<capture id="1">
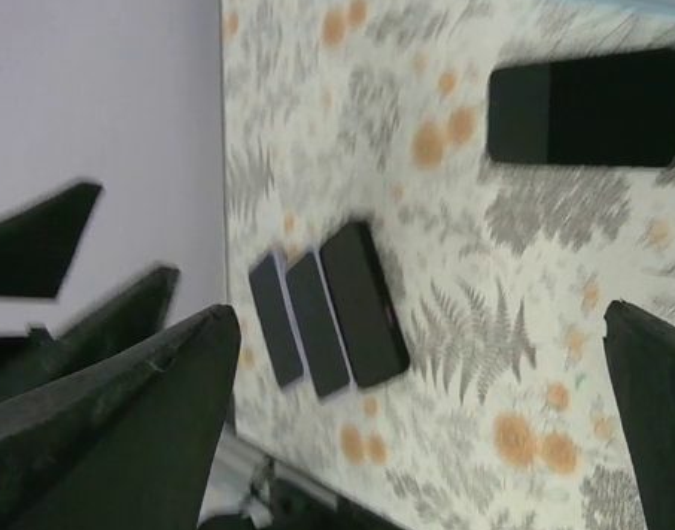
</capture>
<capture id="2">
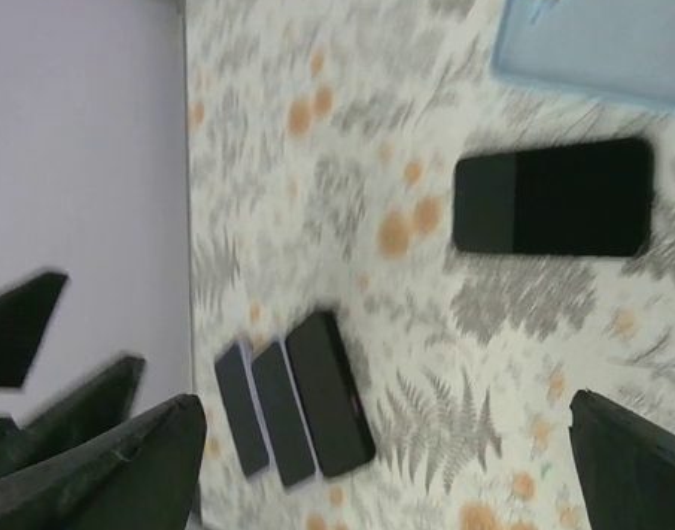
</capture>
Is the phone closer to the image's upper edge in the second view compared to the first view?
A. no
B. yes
A
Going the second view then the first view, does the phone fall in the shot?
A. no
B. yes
A
